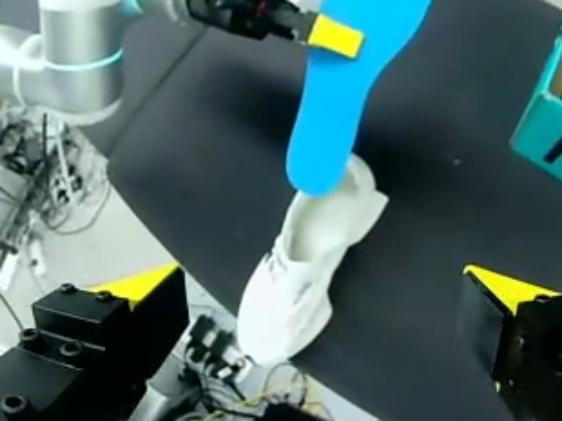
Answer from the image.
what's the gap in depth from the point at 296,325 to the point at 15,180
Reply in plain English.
Something like 3.8 feet.
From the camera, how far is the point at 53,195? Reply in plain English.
Approximately 5.6 feet.
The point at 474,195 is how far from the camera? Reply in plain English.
1.5 feet, roughly.
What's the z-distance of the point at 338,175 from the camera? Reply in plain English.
Its depth is about 1.1 feet.
